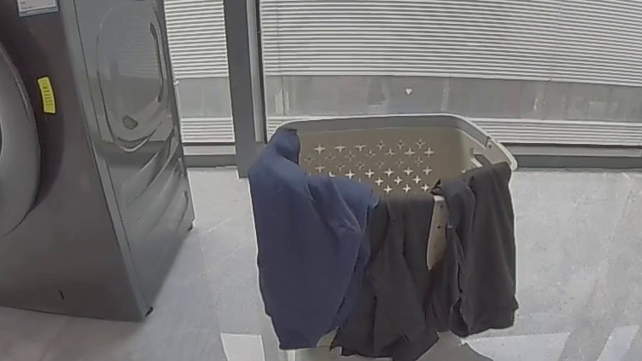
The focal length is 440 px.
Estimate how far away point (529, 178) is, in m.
1.33
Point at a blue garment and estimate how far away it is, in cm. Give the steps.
Pixel: (306, 218)
Edge pixels: (257, 241), (365, 229)
Span in the image = sqrt((365 - 257)**2 + (241 - 229)**2) = 109 px
Actual span ~ 14.7 cm
Depth = focal length * actual span / span in the image = 440 * 14.7 / 109 = 59.3 cm
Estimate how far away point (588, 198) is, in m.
1.22
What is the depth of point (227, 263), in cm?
100.1
